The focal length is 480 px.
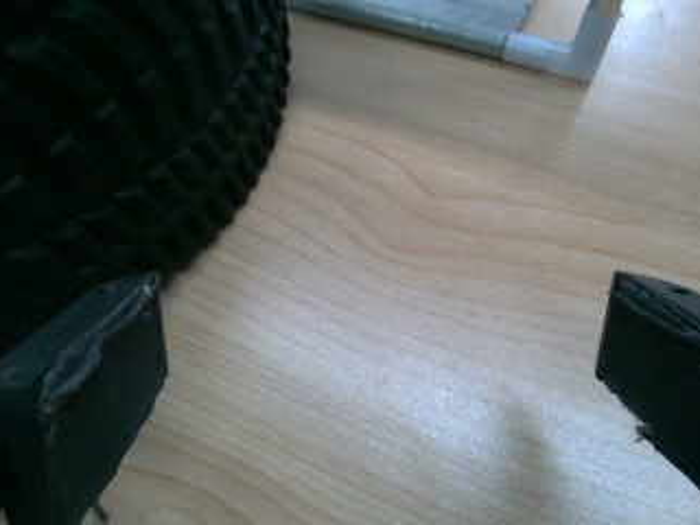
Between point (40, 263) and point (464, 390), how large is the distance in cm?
10.6

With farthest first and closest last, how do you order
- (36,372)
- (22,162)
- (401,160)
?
1. (401,160)
2. (22,162)
3. (36,372)

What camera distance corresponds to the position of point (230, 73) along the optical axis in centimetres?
14.2

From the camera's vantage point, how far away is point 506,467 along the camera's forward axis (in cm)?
11.5

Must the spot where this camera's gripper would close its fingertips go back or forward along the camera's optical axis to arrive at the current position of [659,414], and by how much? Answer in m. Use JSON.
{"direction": "back", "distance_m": 0.034}

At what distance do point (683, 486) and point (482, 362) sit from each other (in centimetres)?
5.2

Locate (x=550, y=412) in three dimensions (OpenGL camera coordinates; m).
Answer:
(0.051, -0.038, -0.122)

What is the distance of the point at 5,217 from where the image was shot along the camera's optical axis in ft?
0.310

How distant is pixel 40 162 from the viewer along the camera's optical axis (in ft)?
0.318

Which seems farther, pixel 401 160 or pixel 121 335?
pixel 401 160

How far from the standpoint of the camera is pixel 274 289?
0.470 feet

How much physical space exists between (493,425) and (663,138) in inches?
4.82

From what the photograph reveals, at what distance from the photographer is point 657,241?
0.147m

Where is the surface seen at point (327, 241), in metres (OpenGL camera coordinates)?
(-0.007, 0.007, -0.152)

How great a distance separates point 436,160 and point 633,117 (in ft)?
0.247

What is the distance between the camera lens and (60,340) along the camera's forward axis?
2.52 inches

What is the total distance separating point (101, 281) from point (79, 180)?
2.6cm

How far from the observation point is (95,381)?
6.5cm

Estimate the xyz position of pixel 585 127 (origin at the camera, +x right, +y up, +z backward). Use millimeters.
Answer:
(85, 49, -173)

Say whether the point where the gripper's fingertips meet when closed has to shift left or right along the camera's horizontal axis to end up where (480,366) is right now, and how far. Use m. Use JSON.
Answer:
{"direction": "right", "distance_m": 0.029}

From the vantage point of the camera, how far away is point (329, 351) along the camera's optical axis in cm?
13.2

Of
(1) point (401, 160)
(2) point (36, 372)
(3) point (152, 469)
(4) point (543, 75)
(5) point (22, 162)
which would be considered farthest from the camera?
(4) point (543, 75)

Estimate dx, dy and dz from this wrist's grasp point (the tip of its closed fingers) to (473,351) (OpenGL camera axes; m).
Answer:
(0.028, -0.018, -0.018)

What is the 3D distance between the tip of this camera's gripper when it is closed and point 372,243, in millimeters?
40

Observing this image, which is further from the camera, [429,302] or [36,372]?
[429,302]

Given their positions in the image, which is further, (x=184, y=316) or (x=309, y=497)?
(x=184, y=316)

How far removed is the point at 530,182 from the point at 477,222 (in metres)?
0.025
